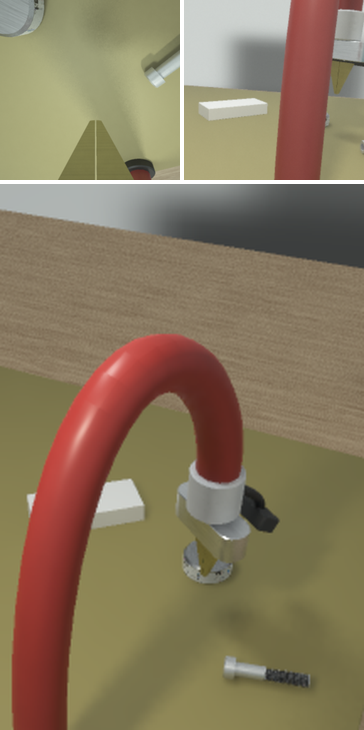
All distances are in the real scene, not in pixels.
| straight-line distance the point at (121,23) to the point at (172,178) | 234.4 cm |
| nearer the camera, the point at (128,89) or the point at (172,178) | the point at (128,89) |
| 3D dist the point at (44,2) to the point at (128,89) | 18.1 cm |
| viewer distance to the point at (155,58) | 18.4 cm |
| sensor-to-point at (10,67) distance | 21.6 cm |
